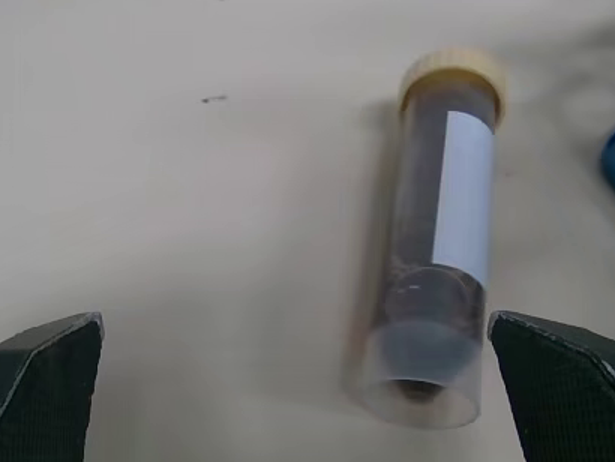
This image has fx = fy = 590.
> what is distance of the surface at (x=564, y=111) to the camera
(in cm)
22.3
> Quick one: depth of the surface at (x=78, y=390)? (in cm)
8.5
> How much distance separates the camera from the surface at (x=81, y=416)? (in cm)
8.6
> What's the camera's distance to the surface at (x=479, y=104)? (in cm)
18.5
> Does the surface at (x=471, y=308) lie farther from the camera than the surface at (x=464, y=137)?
Nope.
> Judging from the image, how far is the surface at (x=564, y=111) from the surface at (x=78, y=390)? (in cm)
19.7
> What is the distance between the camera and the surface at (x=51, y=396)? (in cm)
7.3
